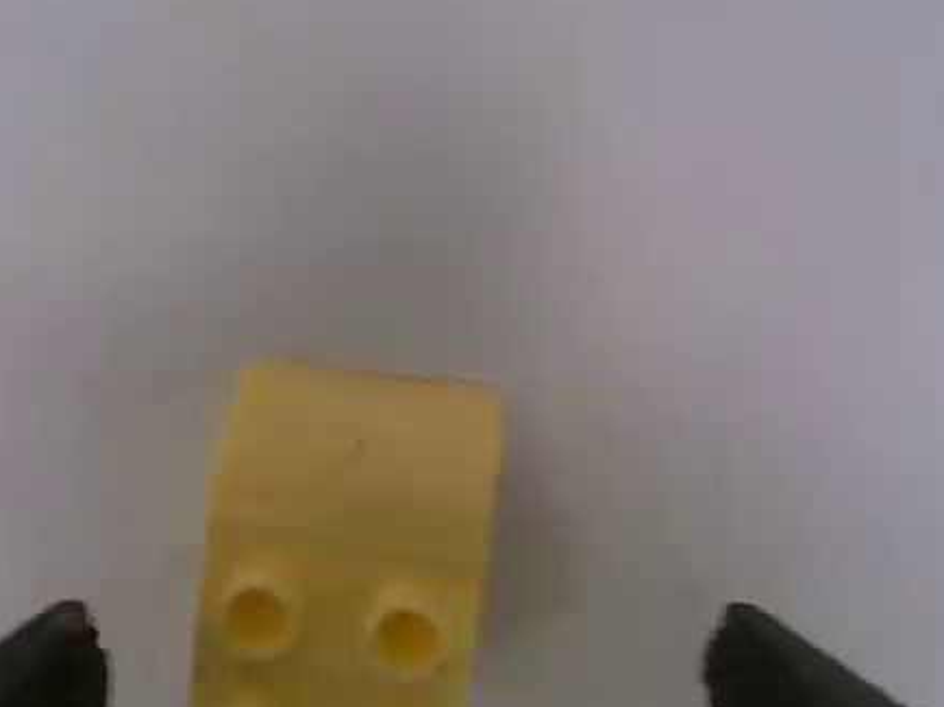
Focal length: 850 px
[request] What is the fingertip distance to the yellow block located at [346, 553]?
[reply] My estimate: 0.020 meters.
